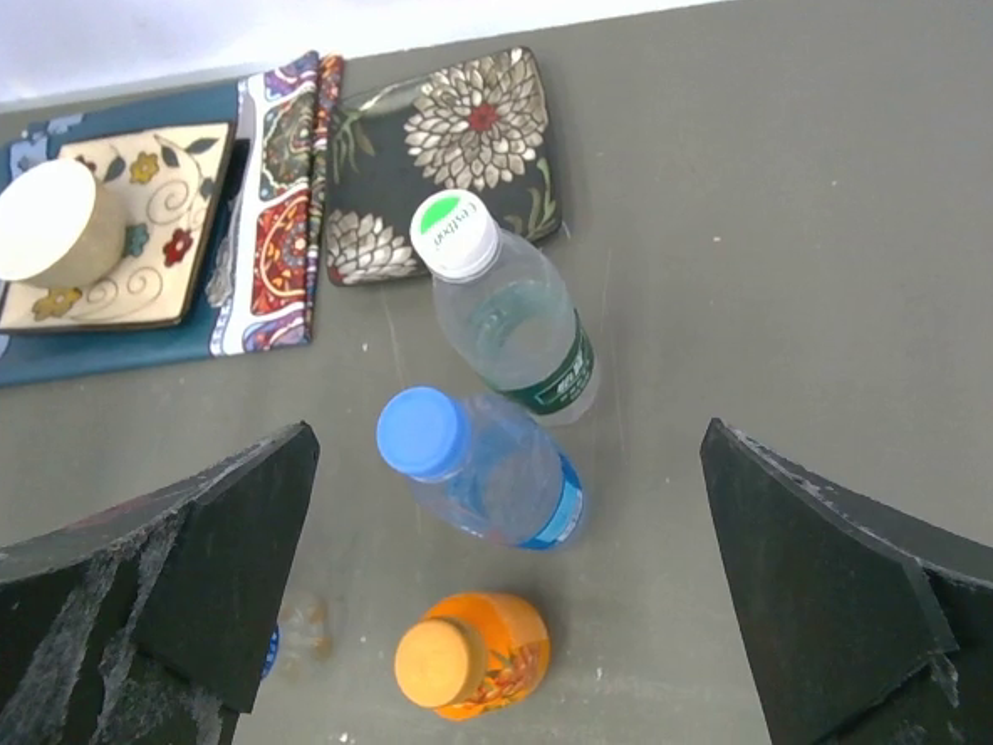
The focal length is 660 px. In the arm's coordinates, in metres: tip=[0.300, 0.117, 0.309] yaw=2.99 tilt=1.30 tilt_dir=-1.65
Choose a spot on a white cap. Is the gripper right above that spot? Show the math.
White cap: at (452, 229)
Going straight down, the gripper lands at: (636, 566)
Error right in the image ≈ -0.041 m
Error up in the image ≈ 0.103 m
Image right, in the arm's axes = (cos(yaw), sin(yaw)) = (cos(2.99), sin(2.99)) = (-0.989, 0.151)
Image up, in the arm's axes = (-sin(yaw), cos(yaw)) = (-0.151, -0.989)
Move = error right × image right + error up × image up = -0.041 × (-0.989, 0.151) + 0.103 × (-0.151, -0.989) = (0.025, -0.108) m
Goal = tip + move = (0.300, 0.117) + (0.025, -0.108) = (0.325, 0.009) m
Length of the move = √(0.025² + (-0.108)²) = 0.111 m
Lined up (within 0.02 m)? 0.111 ≥ 0.02, so no
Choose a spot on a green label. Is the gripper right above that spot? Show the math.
Green label: at (549, 396)
Going straight down, the gripper lands at: (636, 566)
Error right in the image ≈ -0.033 m
Error up in the image ≈ 0.081 m
Image right, in the arm's axes = (cos(yaw), sin(yaw)) = (cos(2.99), sin(2.99)) = (-0.989, 0.151)
Image up, in the arm's axes = (-sin(yaw), cos(yaw)) = (-0.151, -0.989)
Move = error right × image right + error up × image up = -0.033 × (-0.989, 0.151) + 0.081 × (-0.151, -0.989) = (0.020, -0.085) m
Goal = tip + move = (0.300, 0.117) + (0.020, -0.085) = (0.320, 0.032) m
Length of the move = √(0.020² + (-0.085)²) = 0.087 m
Lined up (within 0.02 m)? 0.087 ≥ 0.02, so no
